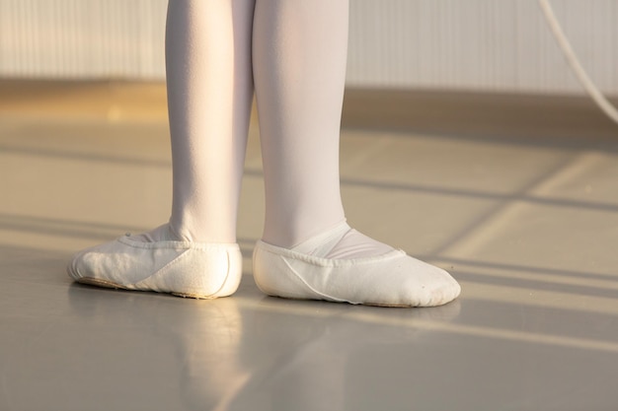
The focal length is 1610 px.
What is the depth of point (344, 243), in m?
1.45
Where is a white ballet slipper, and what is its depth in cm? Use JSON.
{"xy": [351, 278], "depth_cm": 142.4}
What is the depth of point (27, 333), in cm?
132.5
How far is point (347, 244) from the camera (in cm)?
144.7
